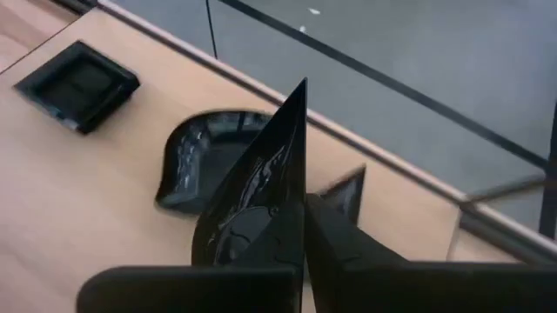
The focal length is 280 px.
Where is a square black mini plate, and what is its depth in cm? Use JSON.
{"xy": [80, 86], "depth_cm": 22.1}
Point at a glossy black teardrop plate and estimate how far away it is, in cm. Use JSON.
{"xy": [210, 140], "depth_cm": 21.0}
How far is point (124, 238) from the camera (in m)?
0.20
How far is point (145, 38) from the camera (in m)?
0.27
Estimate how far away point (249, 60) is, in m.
1.38
